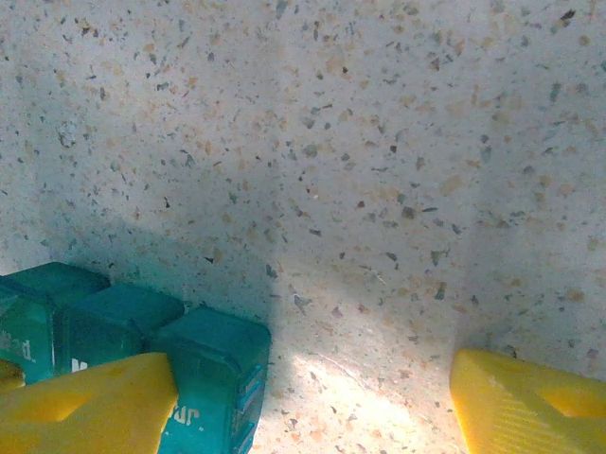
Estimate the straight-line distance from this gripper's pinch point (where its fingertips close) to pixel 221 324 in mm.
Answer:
28

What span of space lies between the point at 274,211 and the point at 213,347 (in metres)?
0.038

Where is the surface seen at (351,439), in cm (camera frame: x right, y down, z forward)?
(1.4, 6.0, 10.6)

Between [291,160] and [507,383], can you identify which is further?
[291,160]

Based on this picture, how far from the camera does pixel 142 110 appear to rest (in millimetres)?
109

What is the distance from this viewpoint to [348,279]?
9.8cm

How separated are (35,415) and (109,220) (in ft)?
0.217

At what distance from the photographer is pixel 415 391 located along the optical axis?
3.84 inches

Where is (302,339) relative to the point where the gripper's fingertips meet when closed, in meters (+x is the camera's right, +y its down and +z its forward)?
(-0.002, -0.004, 0.012)

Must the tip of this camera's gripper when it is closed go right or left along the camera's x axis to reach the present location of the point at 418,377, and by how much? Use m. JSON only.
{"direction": "right", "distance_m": 0.029}

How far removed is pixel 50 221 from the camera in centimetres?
12.9

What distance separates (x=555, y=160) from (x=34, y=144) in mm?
154

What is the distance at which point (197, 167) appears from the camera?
10.7cm

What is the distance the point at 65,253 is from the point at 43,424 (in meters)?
0.085

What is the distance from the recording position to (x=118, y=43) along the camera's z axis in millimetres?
108

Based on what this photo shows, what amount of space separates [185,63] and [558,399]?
4.66 inches

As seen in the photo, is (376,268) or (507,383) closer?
(507,383)

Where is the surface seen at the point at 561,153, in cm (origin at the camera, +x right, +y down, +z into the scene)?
(5.5, -1.7, 7.8)

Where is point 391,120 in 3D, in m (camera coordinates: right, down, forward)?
(0.021, -0.026, 0.088)

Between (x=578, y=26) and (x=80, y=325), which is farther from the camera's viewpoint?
(x=80, y=325)

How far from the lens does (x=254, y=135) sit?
0.100 meters

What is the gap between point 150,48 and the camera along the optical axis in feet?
0.345

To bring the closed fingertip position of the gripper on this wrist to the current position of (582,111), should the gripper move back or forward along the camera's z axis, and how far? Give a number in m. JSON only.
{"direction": "back", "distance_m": 0.017}

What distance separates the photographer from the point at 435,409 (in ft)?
0.317
